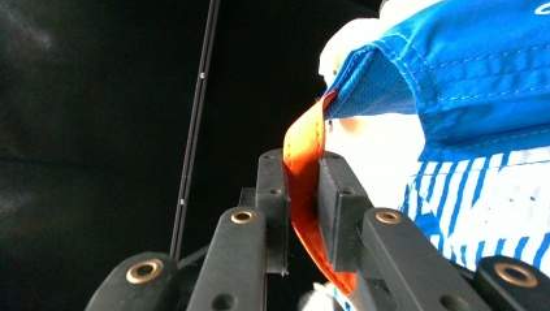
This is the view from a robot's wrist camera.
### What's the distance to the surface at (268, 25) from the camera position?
4.1 ft from the camera.

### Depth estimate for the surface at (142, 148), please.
3.8 ft from the camera.

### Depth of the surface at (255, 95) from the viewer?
Depth: 4.1 ft.

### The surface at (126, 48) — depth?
3.6 ft, roughly.

